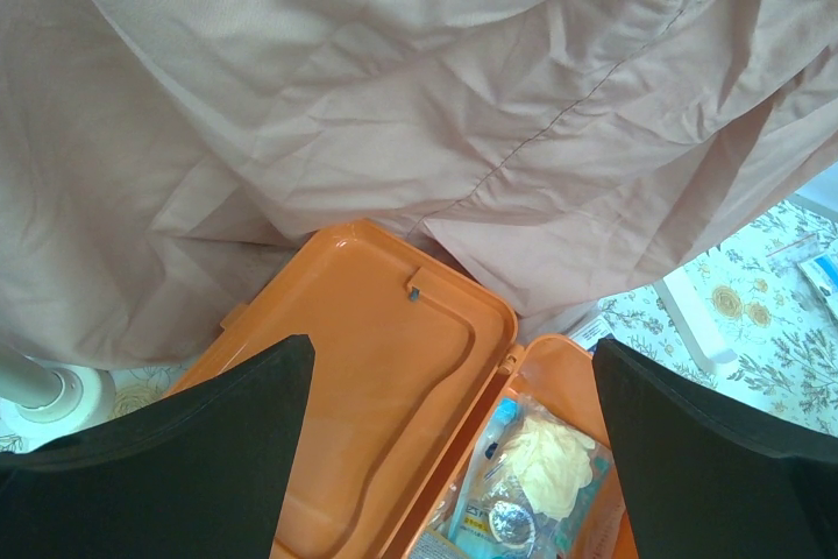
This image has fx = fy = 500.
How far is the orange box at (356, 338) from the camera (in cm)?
33.1
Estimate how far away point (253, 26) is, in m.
0.19
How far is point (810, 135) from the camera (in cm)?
26.9
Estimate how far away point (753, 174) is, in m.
0.29
